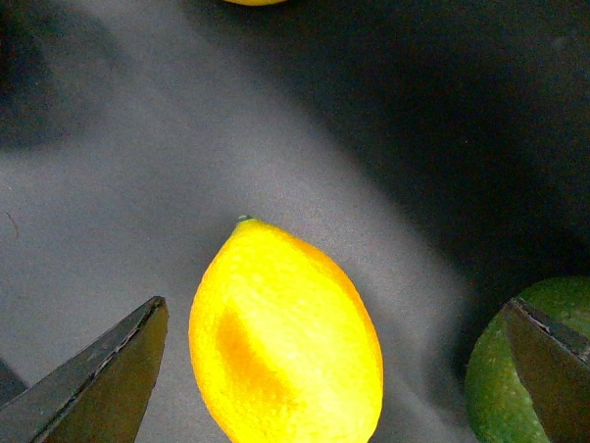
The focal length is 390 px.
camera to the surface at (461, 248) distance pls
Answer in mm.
177 mm
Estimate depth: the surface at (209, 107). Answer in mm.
178 mm
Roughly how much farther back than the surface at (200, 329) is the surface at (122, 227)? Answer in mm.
50 mm
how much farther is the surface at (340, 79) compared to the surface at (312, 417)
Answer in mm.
70 mm
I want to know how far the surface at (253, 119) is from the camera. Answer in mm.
178 mm
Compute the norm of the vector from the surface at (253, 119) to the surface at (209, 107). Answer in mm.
21 mm
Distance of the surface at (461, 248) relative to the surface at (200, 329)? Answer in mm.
120 mm
